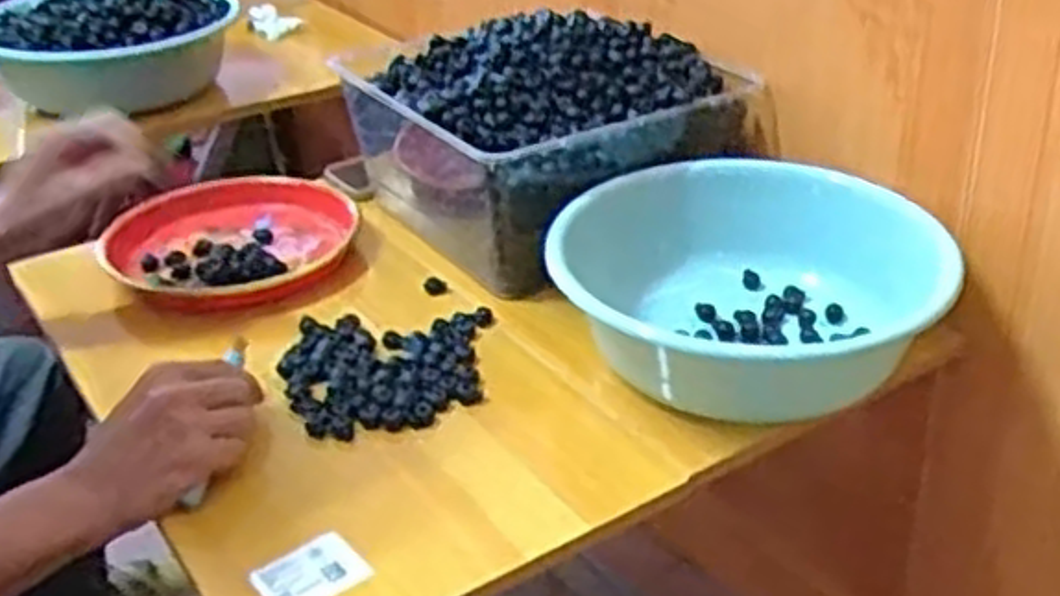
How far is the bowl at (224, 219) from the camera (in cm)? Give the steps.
Edge pixels: (95, 258), (360, 225)
True size ≈ 24.8 cm
Apparent size = √((360 − 95)² + (258 − 225)²) = 267 px
Focal length ≈ 1160 px
Depth = focal length × true size / apparent size = 1160 × 24.8 / 267 = 107.7 cm
